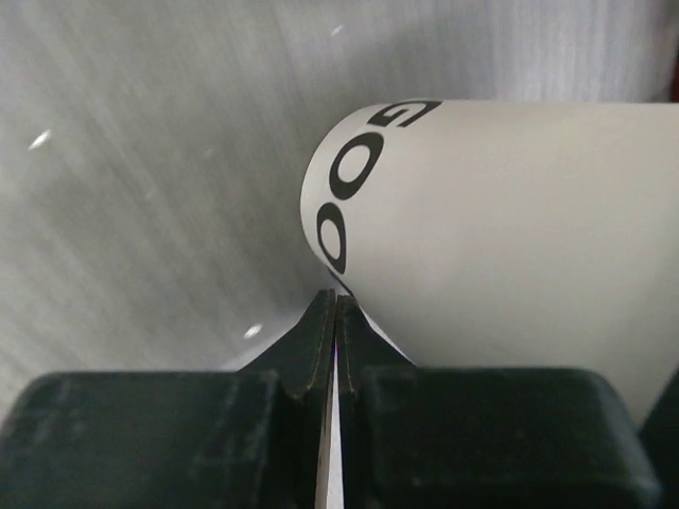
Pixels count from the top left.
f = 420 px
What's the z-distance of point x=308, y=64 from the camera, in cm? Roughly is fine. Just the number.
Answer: 12
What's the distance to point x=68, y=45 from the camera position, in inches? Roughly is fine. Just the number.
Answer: 3
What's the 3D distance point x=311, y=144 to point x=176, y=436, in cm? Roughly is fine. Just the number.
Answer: 11
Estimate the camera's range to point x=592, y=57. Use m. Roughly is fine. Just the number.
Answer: 0.18
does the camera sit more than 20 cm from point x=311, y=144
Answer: No
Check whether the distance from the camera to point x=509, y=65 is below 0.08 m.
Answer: No
